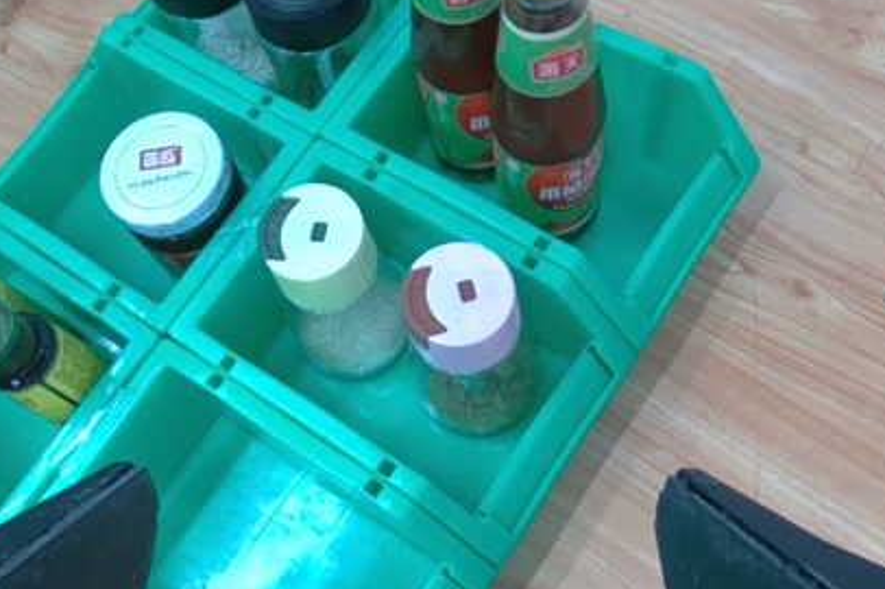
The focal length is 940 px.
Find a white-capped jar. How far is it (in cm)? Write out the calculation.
Pixel: (175, 188)
Edges: (123, 131), (217, 226)
Apparent span = sqrt((217 - 123)**2 + (226 - 131)**2) = 134 px
Real span ~ 6.5 cm
Depth = focal length * real span / apparent span = 940 * 6.5 / 134 = 45.6 cm
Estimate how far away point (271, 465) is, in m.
0.485
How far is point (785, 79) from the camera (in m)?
0.516
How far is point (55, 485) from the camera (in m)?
0.414
